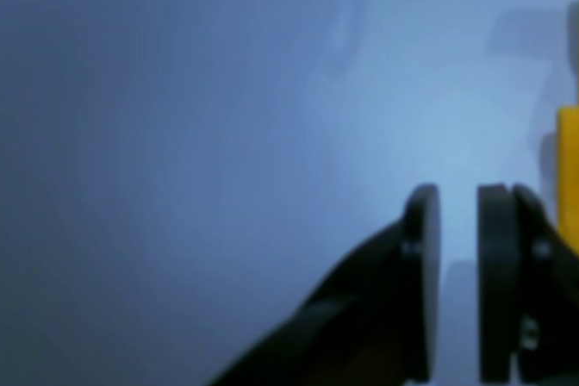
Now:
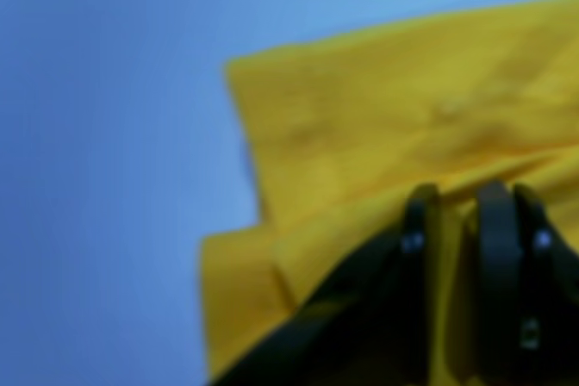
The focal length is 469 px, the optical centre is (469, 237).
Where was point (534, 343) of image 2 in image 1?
on the gripper
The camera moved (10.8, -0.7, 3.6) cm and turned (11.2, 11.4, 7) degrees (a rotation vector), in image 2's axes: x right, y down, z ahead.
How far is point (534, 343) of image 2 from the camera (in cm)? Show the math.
In image 1: it moves with the camera, so can't triangulate
Depth ≈ 10.1 cm
